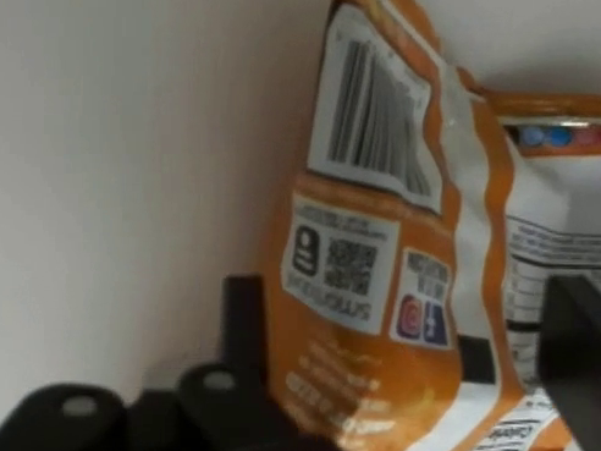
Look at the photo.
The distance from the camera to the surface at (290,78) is 20.3 centimeters.
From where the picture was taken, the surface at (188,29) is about 19.0 centimeters away.
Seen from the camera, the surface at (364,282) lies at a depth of 16.1 centimeters.
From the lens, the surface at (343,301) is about 16.1 centimeters away.
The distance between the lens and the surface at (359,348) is 16.0 centimeters.
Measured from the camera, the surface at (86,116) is 18.3 centimeters away.
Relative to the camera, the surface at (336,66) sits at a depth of 16.5 centimeters.
